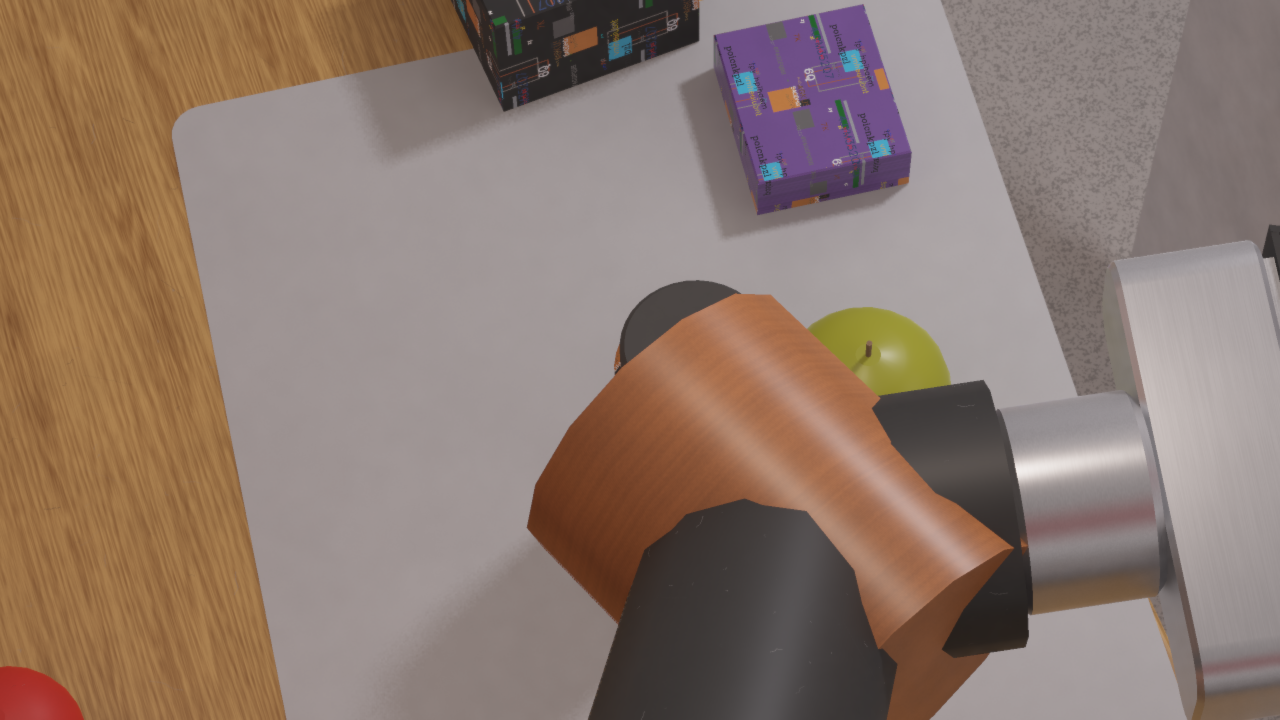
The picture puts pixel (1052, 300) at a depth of 2.44 m.
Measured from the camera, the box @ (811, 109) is 1.42 m away.
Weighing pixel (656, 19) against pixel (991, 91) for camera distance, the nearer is pixel (656, 19).
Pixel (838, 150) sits 1.41 m from the camera.
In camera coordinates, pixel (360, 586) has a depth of 1.34 m.
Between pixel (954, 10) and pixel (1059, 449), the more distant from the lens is pixel (954, 10).
